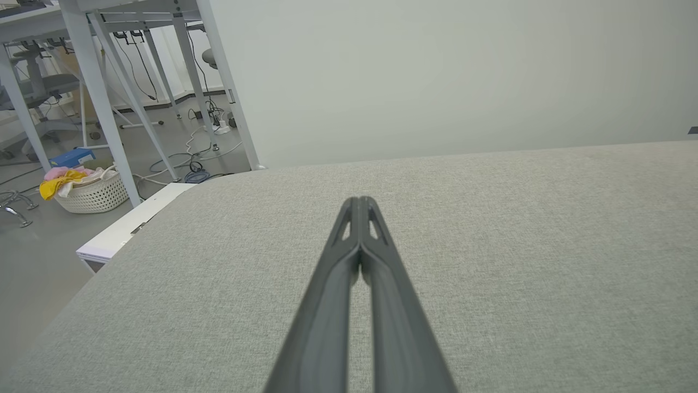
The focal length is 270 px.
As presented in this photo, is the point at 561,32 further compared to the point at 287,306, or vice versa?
the point at 561,32

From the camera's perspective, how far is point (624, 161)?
37.5 cm

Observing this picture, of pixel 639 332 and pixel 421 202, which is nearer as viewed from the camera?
pixel 639 332

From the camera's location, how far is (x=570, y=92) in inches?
23.18

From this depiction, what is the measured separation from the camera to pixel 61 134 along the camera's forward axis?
7.143 feet

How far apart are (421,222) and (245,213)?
0.23m

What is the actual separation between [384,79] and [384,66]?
0.093 feet

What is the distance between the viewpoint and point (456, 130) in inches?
26.09

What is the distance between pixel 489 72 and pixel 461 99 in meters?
0.08

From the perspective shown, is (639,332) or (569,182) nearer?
(639,332)

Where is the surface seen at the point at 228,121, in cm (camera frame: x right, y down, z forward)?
(-89.6, -49.1, 198.1)

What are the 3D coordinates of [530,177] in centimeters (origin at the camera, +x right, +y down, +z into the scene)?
(24.8, -1.4, 35.8)

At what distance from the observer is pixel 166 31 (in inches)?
91.70

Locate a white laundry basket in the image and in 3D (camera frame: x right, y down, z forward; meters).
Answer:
[90,191], at (-1.064, 0.016, 1.055)

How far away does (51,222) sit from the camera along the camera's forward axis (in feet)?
3.78

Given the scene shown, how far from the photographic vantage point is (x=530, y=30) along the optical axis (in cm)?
53.0

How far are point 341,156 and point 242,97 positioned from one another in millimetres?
292

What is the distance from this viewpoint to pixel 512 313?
0.20m
